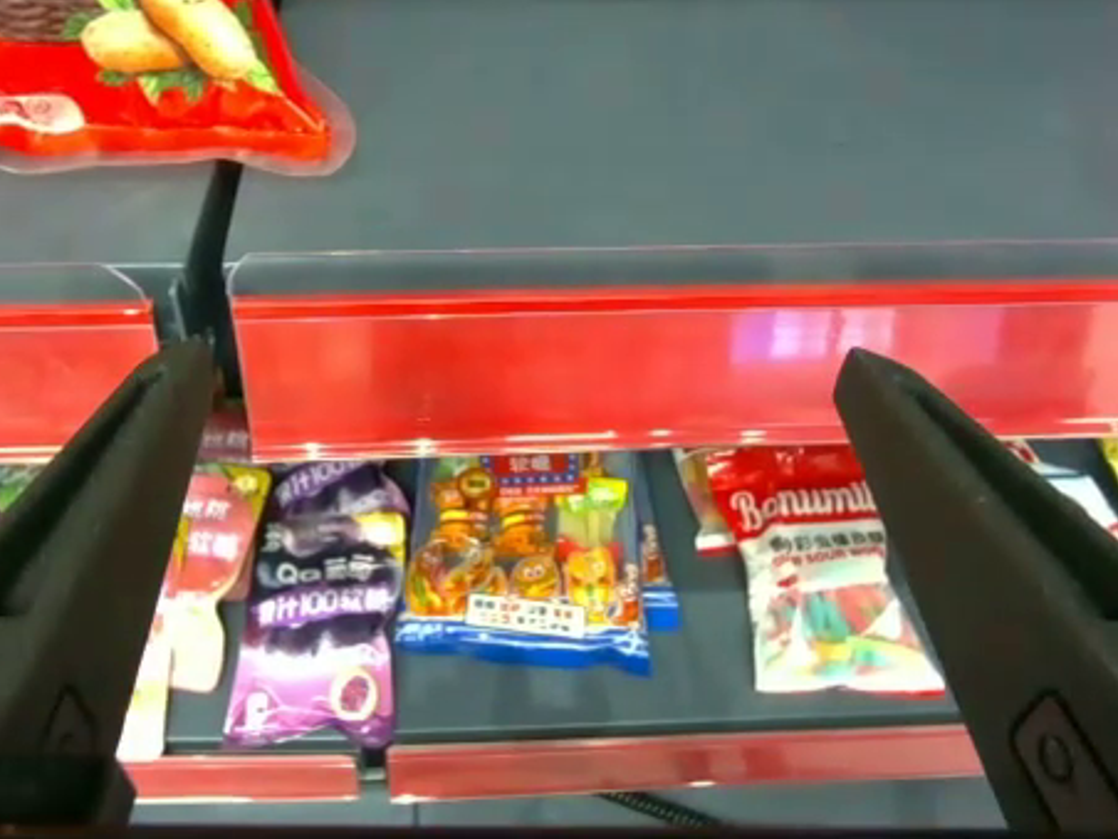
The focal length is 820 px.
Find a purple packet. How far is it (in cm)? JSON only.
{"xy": [312, 674], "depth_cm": 48.1}
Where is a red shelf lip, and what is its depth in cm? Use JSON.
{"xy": [439, 773], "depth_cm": 46.8}
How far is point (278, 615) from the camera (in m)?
0.51
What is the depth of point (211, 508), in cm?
53.4
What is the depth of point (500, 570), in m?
0.49
